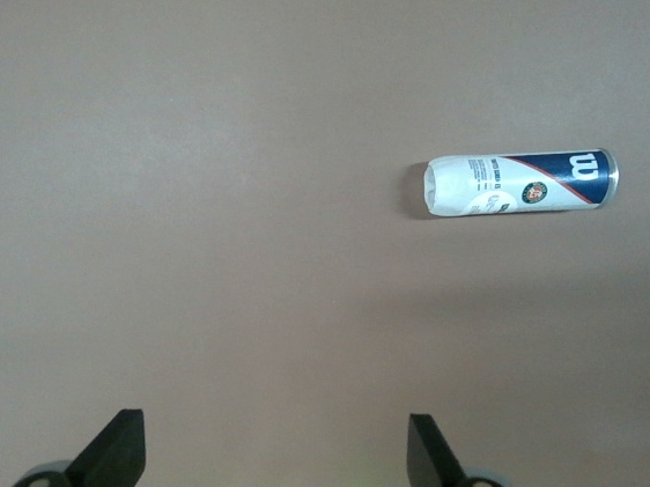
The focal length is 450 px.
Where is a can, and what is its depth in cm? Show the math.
Location: (562, 181)
Endpoints: (425, 187), (618, 178)
Size in pixels = √((618 − 425)² + (187 − 178)²) = 193 px
Real size ≈ 22.6 cm
Depth = focal length × real size / size in pixels = 450 × 22.6 / 193 = 52.7 cm
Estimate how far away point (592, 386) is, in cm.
65.7
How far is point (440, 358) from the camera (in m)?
0.651
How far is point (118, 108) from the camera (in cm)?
59.0
